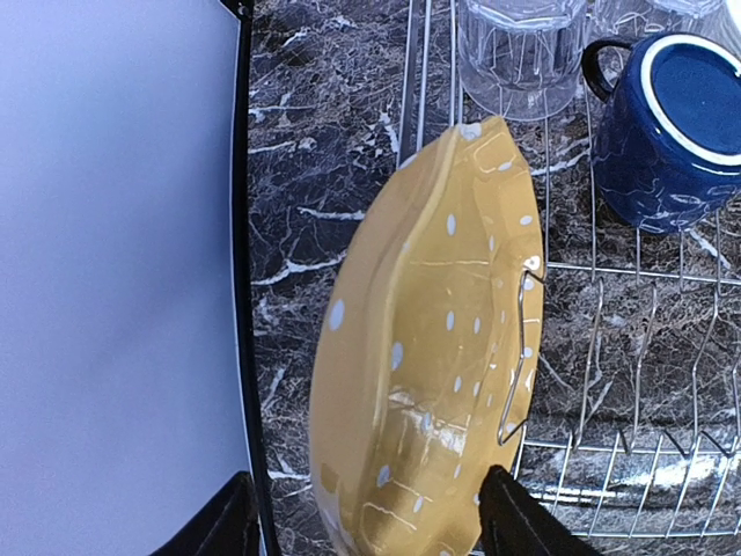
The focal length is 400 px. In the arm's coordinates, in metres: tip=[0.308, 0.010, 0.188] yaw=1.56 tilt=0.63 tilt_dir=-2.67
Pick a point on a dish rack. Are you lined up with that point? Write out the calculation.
Dish rack: at (657, 475)
Where the gripper would land, going straight down: (370, 490)
Error right in the image ≈ 0.150 m
Error up in the image ≈ -0.069 m (measured parallel to the ground, though from here the point appears above the landing spot)
Image right, in the arm's axes = (cos(yaw), sin(yaw)) = (cos(1.56), sin(1.56)) = (0.011, 1.000)
Image up, in the arm's axes = (-sin(yaw), cos(yaw)) = (-1.000, 0.011)
Move = error right * image right + error up * image up = 0.150 * (0.011, 1.000) + (-0.069) * (-1.000, 0.011) = (0.071, 0.149) m
New position = tip + move = (0.308, 0.010) + (0.071, 0.149) = (0.379, 0.159) m
Length of the move = sqrt(0.071^2 + 0.149^2) = 0.165 m
Lined up (within 0.02 m)? 0.165 >= 0.02, so no
